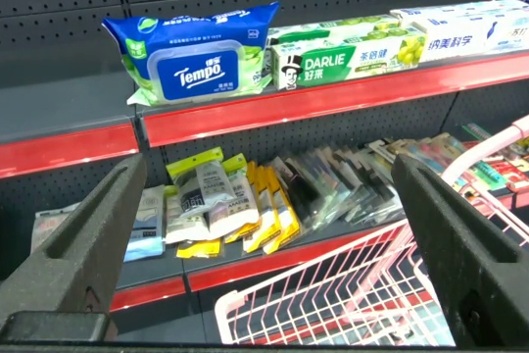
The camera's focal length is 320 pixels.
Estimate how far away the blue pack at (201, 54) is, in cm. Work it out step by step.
Real size ≈ 16.9 cm
Endpoints: (122, 62), (264, 49)
Apparent size = √((264 - 122)² + (62 - 49)²) = 143 px
Distance = focal length × real size / apparent size = 320 × 16.9 / 143 = 37.8 cm
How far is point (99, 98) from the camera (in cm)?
45.0
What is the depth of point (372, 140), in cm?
99.5
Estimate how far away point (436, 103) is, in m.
0.98
